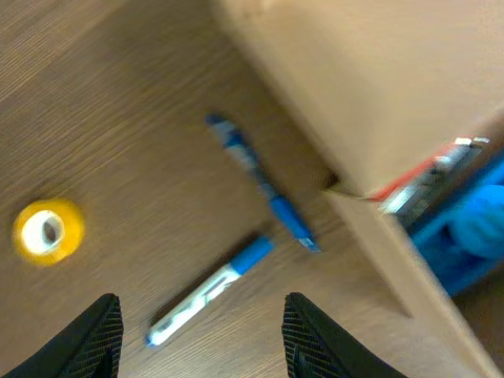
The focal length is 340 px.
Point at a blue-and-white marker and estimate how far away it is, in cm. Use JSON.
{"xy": [255, 251], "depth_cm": 28.4}
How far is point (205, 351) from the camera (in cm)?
30.8
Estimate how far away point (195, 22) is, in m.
0.289
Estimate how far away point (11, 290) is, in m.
0.326
